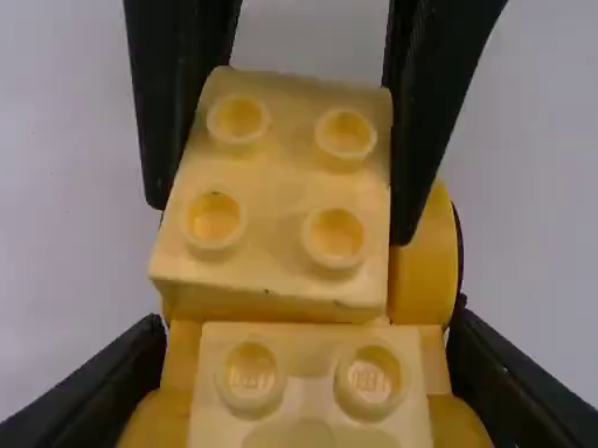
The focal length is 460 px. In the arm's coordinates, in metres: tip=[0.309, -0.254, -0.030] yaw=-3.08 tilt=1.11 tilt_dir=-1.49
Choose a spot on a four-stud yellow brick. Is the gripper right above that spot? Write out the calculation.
Four-stud yellow brick: at (277, 194)
Spot straight below the gripper: (307, 337)
Error right in the picture ≈ -0.003 m
Error up in the picture ≈ 0.008 m
Picture right, in the arm's axes = (cos(yaw), sin(yaw)) = (cos(-3.08), sin(-3.08)) = (-0.998, -0.062)
Picture up, in the arm's axes = (-sin(yaw), cos(yaw)) = (0.062, -0.998)
Move = error right × picture right + error up × picture up = -0.003 × (-0.998, -0.062) + 0.008 × (0.062, -0.998) = (0.003, -0.008) m
New position = tip + move = (0.309, -0.254) + (0.003, -0.008) = (0.312, -0.262) m
Distance to move = √(0.003² + (-0.008)²) = 0.009 m
Lined up (within 0.02 m)? 0.009 < 0.02, so yes
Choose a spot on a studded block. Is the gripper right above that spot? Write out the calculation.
Studded block: at (313, 386)
Spot straight below the gripper: (307, 337)
Error right in the picture ≈ 0.002 m
Error up in the picture ≈ -0.017 m
Picture right, in the arm's axes = (cos(yaw), sin(yaw)) = (cos(-3.08), sin(-3.08)) = (-0.998, -0.062)
Picture up, in the arm's axes = (-sin(yaw), cos(yaw)) = (0.062, -0.998)
Move = error right × picture right + error up × picture up = 0.002 × (-0.998, -0.062) + (-0.017) × (0.062, -0.998) = (-0.003, 0.017) m
New position = tip + move = (0.309, -0.254) + (-0.003, 0.017) = (0.306, -0.237) m
Distance to move = √((-0.003)² + 0.017²) = 0.017 m
Lined up (within 0.02 m)? 0.017 < 0.02, so yes
